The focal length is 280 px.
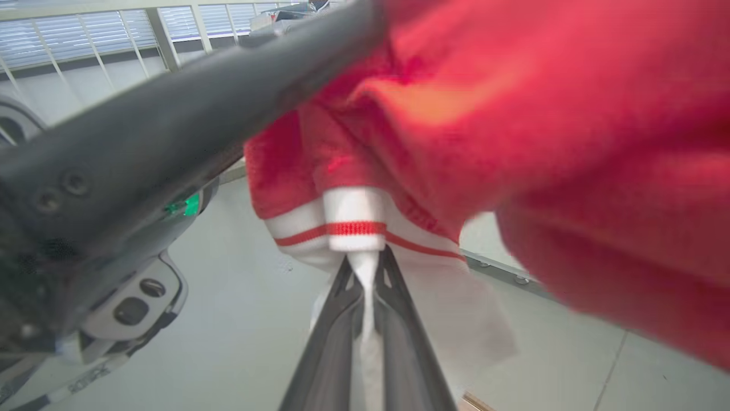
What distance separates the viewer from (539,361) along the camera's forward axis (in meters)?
0.58

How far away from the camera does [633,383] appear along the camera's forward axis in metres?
0.52

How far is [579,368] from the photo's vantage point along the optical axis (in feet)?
1.84

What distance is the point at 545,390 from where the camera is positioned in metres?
0.54

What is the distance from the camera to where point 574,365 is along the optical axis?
0.57 meters

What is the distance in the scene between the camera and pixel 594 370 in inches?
21.79

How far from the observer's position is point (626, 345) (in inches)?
22.88

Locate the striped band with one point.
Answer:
[356, 228]

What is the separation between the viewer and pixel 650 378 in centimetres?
52.9
